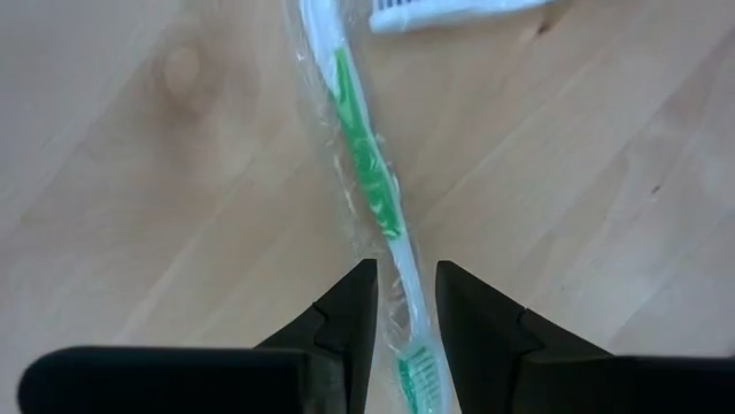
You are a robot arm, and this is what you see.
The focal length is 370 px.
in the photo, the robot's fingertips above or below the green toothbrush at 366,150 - Below
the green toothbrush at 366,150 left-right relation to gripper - Left
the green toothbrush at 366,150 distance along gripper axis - 2.7 cm
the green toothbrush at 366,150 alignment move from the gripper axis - Left by 1.2 cm; up by 3.2 cm
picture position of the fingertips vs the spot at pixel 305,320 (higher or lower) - Higher
